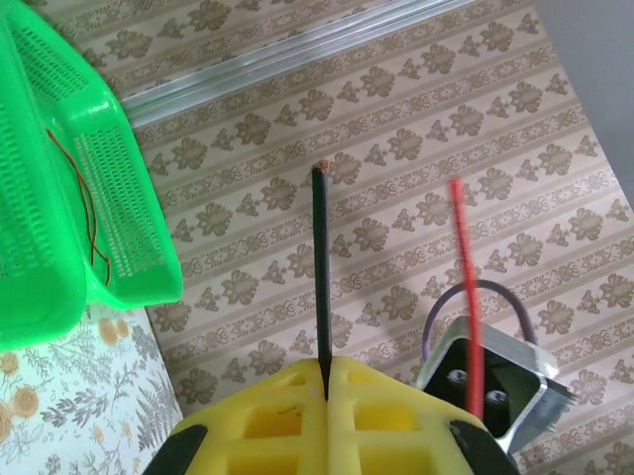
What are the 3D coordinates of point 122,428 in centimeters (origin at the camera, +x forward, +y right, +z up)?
(47.6, -24.7, -23.8)

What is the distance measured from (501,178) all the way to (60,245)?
0.74 metres

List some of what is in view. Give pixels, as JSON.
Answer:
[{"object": "black cable", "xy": [319, 267]}]

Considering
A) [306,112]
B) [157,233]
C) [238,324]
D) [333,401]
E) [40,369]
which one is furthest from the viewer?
[306,112]

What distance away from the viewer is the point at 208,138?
2.503 feet

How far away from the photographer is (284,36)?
73.7 centimetres

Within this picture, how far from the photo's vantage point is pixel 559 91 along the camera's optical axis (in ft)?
2.58

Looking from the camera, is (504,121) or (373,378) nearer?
(373,378)

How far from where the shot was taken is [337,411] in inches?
2.66

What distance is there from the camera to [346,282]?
28.98 inches

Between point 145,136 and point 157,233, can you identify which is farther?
point 145,136

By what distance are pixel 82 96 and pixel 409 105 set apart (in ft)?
1.91

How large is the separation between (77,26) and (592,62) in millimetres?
1181

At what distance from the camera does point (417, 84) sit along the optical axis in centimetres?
78.2

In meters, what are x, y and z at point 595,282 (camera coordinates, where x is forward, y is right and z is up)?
(0.744, 0.537, -0.087)

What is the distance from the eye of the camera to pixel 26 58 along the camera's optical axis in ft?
1.62

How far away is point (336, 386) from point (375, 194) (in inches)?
27.46

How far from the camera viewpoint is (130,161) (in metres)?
0.62
